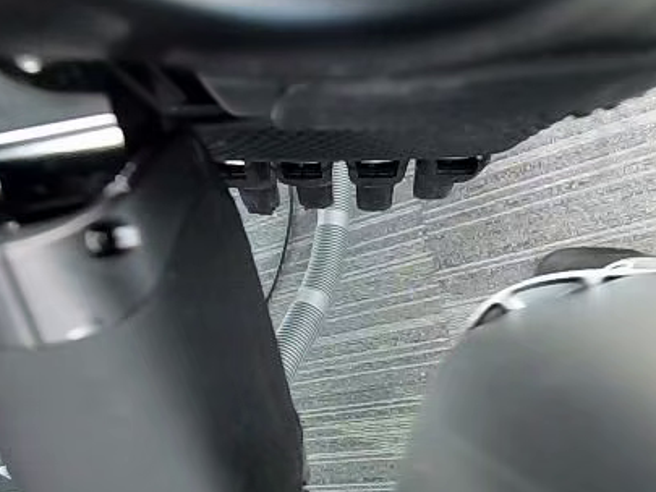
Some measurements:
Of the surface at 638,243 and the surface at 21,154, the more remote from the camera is the surface at 638,243.
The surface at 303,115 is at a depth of 5.9 centimeters.
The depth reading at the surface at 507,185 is 58.1 centimeters.
